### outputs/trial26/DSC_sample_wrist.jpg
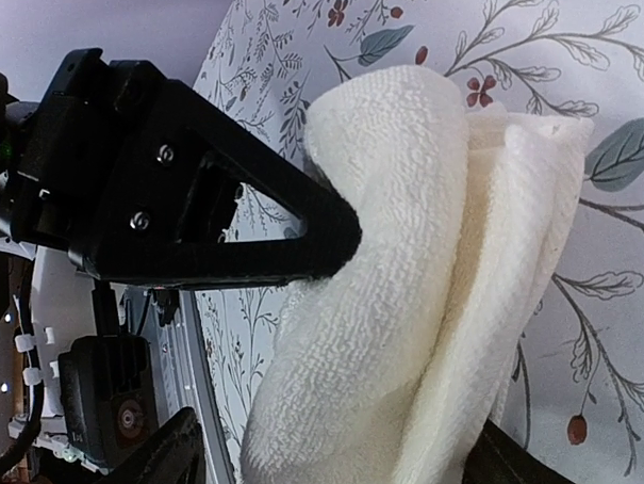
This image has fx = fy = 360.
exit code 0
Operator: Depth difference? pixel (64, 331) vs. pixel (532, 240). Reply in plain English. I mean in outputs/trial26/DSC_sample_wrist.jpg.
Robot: Depth difference is 0.039 m.
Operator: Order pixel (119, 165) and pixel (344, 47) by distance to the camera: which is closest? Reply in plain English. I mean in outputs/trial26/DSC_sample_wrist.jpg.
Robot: Closer: pixel (119, 165)
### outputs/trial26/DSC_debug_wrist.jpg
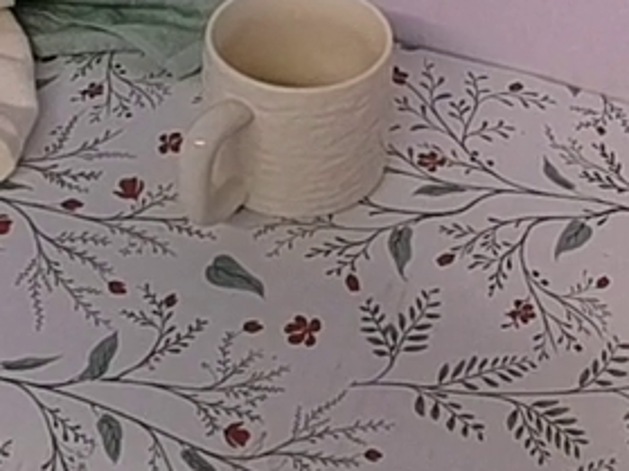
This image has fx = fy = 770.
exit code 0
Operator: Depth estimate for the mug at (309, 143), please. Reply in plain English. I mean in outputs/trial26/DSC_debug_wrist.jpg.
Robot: Depth: 0.354 m.
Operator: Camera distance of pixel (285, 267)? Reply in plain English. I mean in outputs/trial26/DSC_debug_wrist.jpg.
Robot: That's 0.377 m.
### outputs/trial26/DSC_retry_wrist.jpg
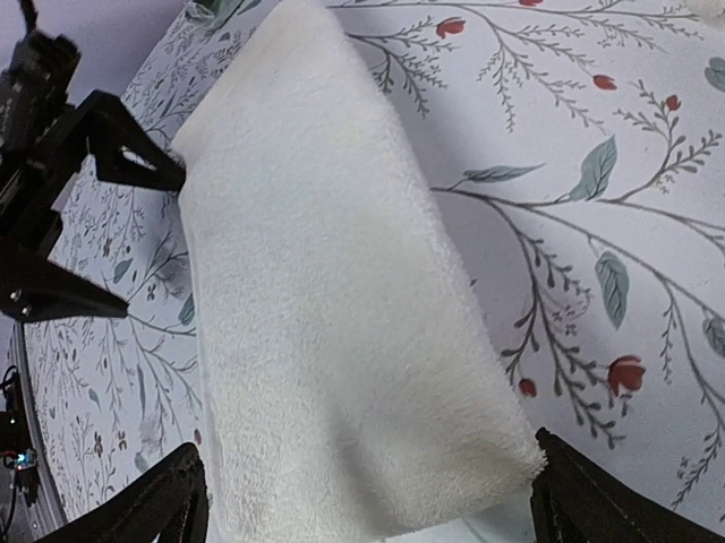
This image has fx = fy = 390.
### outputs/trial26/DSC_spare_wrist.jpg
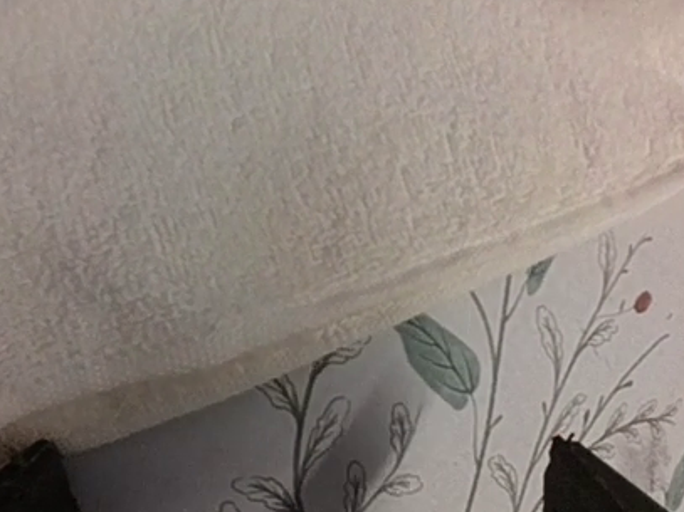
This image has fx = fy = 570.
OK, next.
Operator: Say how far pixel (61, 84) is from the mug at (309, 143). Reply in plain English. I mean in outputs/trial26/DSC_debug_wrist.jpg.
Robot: Roughly 0.192 m in a straight line.
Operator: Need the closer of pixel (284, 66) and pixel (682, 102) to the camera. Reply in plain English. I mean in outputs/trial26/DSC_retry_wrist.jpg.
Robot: The nearer one is pixel (682, 102).
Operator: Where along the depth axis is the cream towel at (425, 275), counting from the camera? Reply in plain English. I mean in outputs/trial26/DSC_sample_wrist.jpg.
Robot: Maybe 0.077 m.
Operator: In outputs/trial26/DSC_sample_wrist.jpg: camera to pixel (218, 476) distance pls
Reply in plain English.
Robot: 0.257 m or so.
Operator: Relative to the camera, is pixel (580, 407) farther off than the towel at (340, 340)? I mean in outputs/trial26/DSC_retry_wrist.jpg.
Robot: nope
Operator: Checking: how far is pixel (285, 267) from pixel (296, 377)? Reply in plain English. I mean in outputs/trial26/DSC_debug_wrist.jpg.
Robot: Best guess: 0.061 m.
